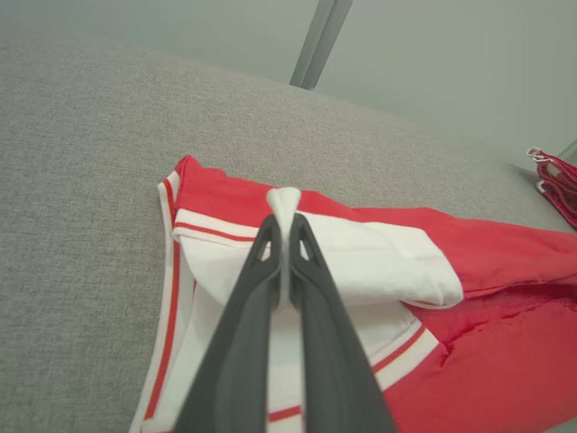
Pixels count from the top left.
measured depth of the surface at column 52, row 60: 23.0 cm.
point-to-point distance the surface at column 85, row 83–the grey cushion at column 12, row 210: 13.5 cm.
camera range to the grey cushion at column 12, row 210: 14.3 cm.
the surface at column 499, row 169 distance to camera: 42.3 cm.
